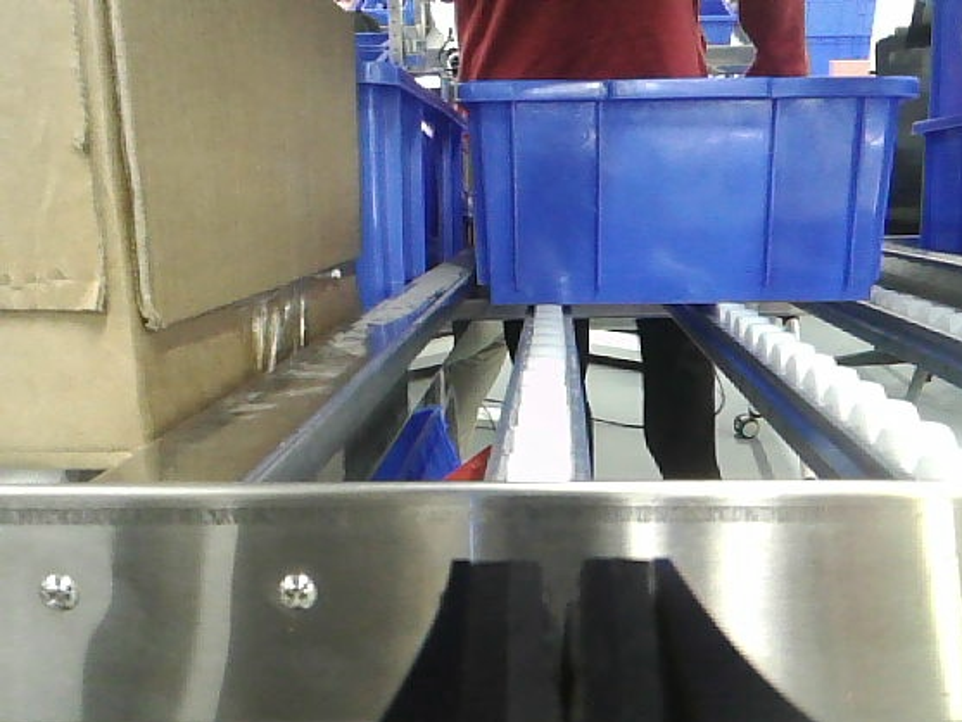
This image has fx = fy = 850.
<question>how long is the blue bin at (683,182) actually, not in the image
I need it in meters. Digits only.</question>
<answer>0.342</answer>
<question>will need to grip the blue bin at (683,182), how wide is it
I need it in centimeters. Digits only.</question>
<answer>18.0</answer>
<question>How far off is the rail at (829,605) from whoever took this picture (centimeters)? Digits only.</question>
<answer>21.2</answer>
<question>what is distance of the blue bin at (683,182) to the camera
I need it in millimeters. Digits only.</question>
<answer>706</answer>
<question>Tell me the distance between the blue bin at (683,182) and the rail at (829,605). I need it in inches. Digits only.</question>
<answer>21.4</answer>
